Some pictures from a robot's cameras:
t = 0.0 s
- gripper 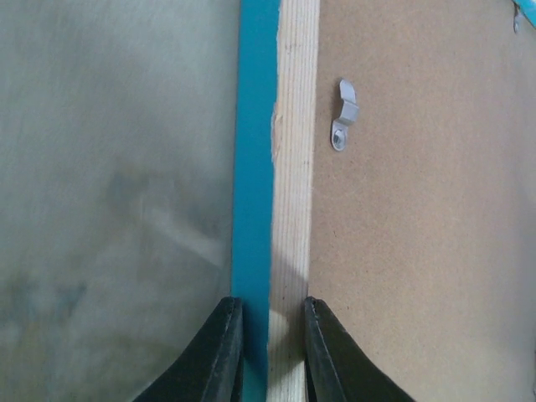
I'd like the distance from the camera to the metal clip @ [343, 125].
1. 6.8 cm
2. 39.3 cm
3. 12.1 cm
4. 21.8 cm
3
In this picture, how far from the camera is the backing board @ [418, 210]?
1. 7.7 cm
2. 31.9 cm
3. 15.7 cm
3
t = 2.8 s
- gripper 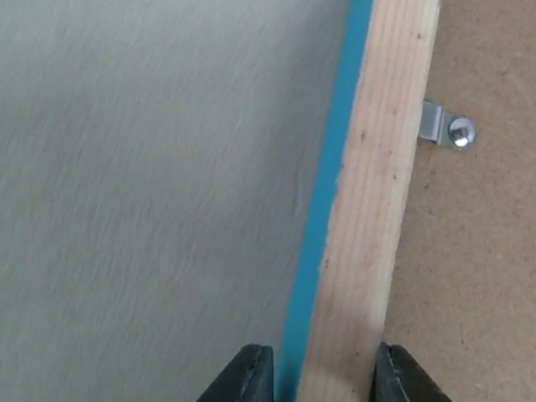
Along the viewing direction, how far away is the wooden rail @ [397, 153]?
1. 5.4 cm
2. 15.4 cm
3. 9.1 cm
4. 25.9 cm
3
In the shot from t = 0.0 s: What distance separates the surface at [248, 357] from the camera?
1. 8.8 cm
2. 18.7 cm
1
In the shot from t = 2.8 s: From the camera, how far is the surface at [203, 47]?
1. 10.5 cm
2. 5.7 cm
1
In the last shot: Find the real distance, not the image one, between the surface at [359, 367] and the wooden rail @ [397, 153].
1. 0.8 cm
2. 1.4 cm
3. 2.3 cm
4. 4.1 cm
4
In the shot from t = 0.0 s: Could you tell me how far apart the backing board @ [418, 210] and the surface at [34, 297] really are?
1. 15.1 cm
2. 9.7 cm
1
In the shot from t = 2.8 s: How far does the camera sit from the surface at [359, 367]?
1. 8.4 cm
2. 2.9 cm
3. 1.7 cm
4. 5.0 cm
1
